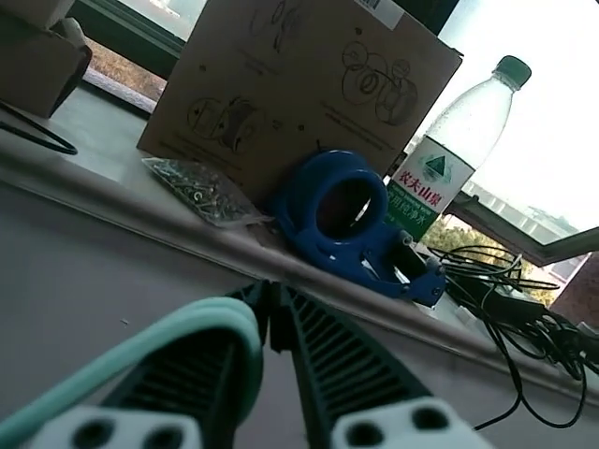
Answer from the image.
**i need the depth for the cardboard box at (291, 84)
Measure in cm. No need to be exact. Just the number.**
35

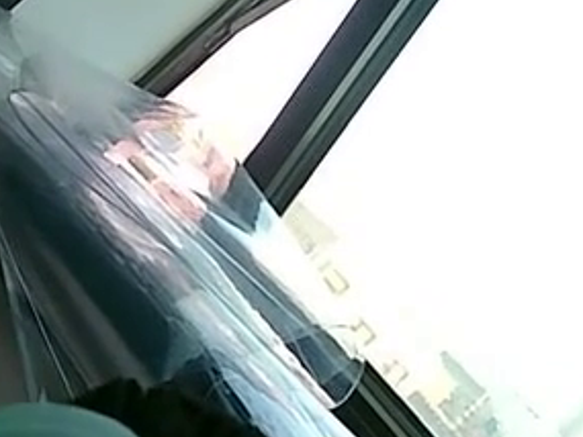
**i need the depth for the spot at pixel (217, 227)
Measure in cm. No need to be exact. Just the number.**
53

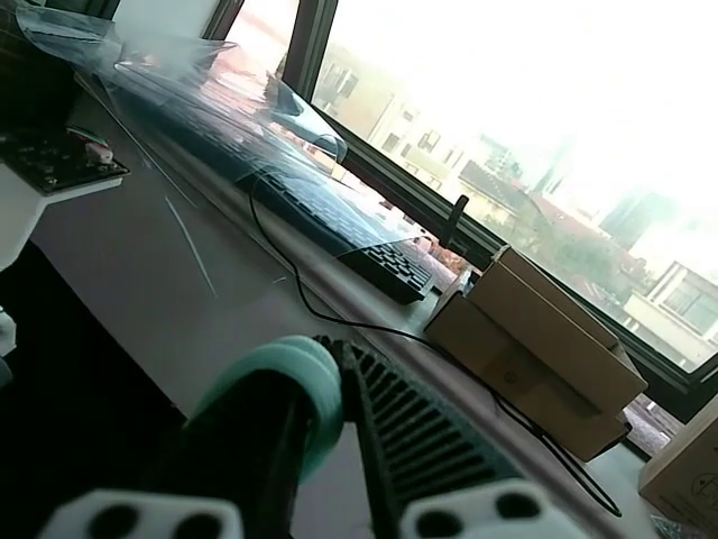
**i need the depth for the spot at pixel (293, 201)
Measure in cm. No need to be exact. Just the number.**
49

